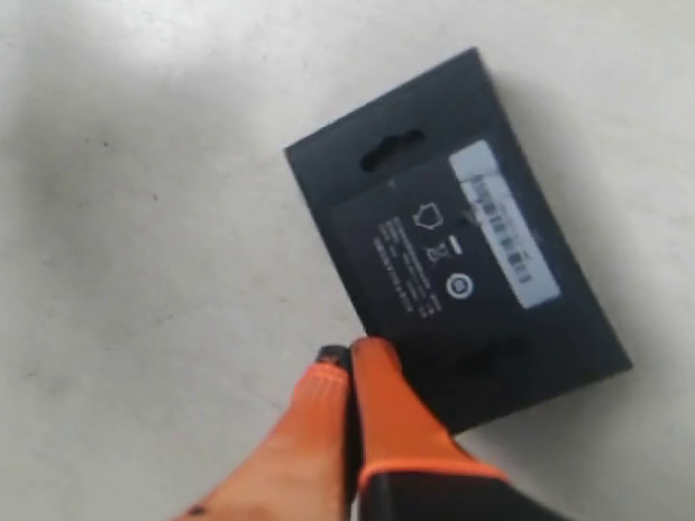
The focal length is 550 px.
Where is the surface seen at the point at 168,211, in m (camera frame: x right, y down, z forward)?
(-0.058, -0.016, 0.180)

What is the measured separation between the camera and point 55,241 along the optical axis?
0.19 meters

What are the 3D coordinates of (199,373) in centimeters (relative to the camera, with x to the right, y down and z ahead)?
(-4.8, 3.7, 18.3)

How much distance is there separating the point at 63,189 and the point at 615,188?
6.82 inches

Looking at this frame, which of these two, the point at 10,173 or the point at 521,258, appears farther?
the point at 10,173

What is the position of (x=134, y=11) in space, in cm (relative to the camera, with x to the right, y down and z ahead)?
(-6.9, -8.0, 17.7)

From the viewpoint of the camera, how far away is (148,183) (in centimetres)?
18.1

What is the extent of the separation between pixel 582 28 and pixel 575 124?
0.079 ft

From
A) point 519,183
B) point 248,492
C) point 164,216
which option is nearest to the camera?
point 248,492

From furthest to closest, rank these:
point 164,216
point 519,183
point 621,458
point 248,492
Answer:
point 164,216
point 621,458
point 519,183
point 248,492

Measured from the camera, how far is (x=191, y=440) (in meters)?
0.19

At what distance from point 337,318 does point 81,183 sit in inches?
3.94

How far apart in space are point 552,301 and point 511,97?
5.8 cm

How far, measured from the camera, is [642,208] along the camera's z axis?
0.467ft

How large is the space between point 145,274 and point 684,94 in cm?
16.4

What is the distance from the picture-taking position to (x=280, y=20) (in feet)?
0.54

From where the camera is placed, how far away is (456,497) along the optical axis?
65 mm

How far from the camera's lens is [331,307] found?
0.543 ft

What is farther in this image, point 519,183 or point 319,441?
point 519,183

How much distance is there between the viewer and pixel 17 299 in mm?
200

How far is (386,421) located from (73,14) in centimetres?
17.4

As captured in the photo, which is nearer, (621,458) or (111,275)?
(621,458)

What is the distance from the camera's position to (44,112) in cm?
19.0
